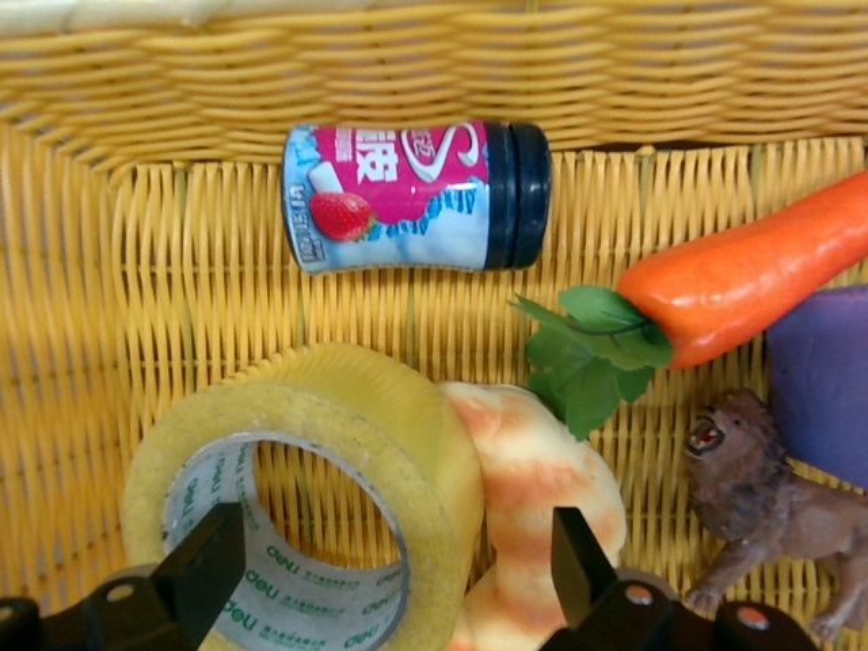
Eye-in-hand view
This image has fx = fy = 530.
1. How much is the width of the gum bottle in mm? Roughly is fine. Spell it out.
Forty-one millimetres
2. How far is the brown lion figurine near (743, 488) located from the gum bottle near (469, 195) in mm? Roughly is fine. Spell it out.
One hundred forty-one millimetres
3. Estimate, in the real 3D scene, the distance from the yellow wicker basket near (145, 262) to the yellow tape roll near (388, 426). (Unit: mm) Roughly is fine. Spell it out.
One hundred twenty-four millimetres
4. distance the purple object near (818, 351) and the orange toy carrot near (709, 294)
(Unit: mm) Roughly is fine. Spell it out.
Forty-eight millimetres
